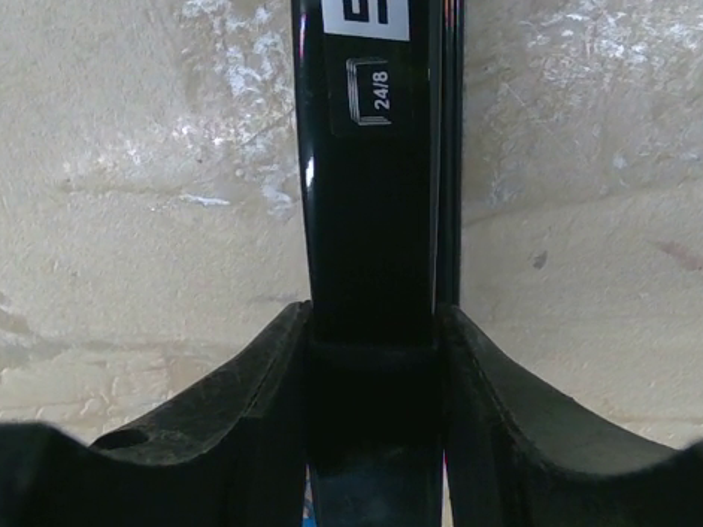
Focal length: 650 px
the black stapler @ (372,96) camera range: 4.1 inches
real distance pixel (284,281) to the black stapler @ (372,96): 3.5 inches
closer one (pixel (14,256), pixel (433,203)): Pixel (433,203)
